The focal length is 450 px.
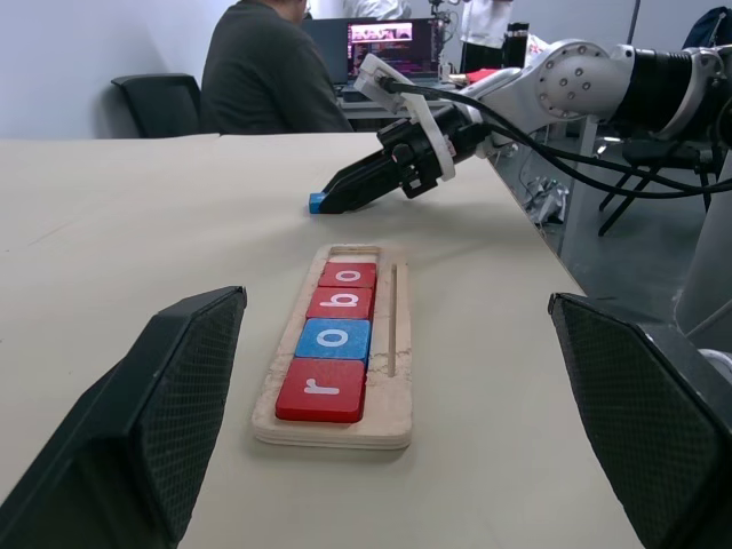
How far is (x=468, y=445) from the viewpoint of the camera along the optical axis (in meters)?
0.164

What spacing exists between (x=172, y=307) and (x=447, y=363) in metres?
0.148

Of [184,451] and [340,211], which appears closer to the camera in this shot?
[184,451]

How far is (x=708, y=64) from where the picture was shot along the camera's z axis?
11.74 inches

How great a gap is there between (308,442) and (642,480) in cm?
11.4

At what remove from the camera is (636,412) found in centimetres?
7.0

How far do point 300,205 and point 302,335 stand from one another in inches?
8.91

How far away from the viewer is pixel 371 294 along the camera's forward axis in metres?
0.235

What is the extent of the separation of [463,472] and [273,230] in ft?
0.819

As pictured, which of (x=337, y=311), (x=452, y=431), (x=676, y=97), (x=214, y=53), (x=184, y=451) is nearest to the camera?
(x=184, y=451)

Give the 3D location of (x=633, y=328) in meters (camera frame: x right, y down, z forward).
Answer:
(0.044, 0.008, 0.072)

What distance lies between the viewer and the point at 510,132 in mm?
341

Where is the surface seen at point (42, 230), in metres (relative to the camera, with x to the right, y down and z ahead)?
(-0.267, -0.040, 0.366)

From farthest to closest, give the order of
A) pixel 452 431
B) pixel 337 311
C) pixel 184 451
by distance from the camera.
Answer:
1. pixel 337 311
2. pixel 452 431
3. pixel 184 451

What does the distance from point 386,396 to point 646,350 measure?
0.113 m

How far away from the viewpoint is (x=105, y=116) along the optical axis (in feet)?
3.351

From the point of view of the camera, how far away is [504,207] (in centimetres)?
38.1

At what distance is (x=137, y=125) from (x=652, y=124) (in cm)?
109.7

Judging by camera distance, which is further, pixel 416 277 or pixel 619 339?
pixel 416 277

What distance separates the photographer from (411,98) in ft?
1.057

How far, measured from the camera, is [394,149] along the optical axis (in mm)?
345

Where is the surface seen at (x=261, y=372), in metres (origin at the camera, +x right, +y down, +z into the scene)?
(-0.047, 0.042, 0.201)

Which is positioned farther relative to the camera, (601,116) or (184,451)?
(601,116)
